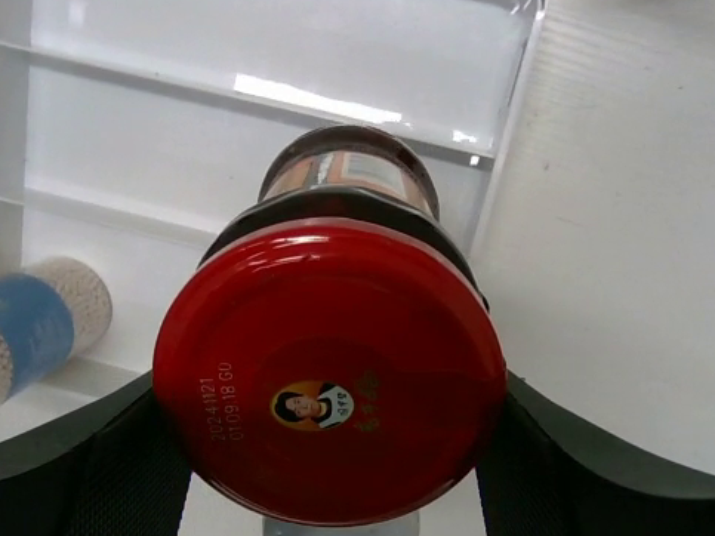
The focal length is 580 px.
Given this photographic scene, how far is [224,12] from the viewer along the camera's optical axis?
31.0cm

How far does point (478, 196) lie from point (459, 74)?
6.4cm

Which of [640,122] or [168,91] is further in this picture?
[168,91]

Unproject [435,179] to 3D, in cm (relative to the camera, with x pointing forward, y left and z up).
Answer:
(31.9, -4.3, 4.8)

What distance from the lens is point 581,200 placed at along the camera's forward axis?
1.035 feet

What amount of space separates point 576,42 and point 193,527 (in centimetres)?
38.7

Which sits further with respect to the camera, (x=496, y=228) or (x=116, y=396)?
(x=496, y=228)

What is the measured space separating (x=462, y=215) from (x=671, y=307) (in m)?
0.129

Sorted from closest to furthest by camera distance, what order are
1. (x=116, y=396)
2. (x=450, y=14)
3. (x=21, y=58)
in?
(x=116, y=396)
(x=450, y=14)
(x=21, y=58)

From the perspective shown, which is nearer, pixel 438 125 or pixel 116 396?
pixel 116 396

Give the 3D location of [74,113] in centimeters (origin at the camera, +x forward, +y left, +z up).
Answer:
(33.3, 16.1, 8.8)

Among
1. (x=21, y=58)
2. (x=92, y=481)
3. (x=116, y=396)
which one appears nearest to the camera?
(x=92, y=481)

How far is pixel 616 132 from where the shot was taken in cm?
30.6

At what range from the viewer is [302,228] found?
0.324 feet

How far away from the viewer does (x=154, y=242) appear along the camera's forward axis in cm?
34.6

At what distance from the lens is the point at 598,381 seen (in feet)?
1.103

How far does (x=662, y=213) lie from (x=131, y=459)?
30.2 cm

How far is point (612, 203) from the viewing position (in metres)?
0.314

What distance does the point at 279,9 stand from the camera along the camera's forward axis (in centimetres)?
30.7

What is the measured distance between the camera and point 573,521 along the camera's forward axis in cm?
7.0

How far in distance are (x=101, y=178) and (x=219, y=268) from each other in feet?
0.905

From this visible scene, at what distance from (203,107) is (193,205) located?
55 mm

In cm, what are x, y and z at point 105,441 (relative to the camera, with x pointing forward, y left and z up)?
(8.8, 3.9, -2.7)
